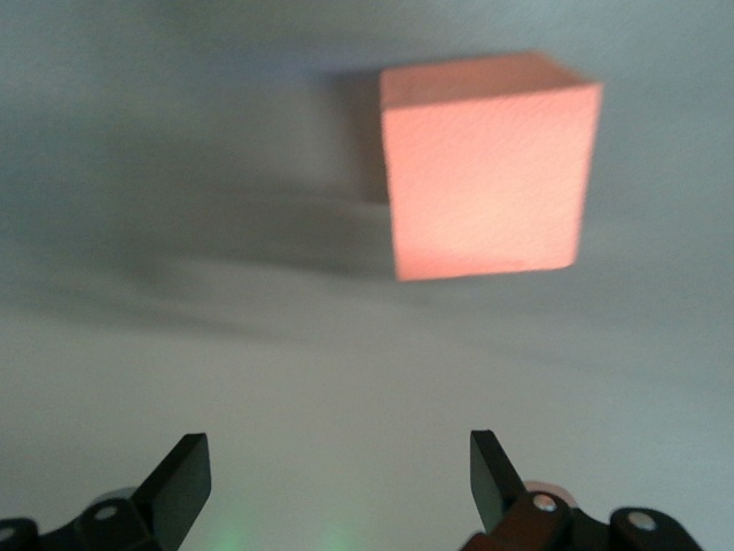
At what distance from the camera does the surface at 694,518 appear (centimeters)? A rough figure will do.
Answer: Looks like 36 cm.
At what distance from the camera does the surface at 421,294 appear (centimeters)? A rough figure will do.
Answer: Looks like 23 cm.
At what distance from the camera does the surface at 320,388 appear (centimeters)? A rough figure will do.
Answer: Looks like 28 cm.
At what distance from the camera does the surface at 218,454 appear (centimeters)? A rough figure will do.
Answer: Looks like 32 cm.
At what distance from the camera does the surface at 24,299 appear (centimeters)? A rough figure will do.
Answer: Looks like 24 cm.
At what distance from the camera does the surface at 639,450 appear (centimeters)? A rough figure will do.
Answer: Looks like 31 cm.
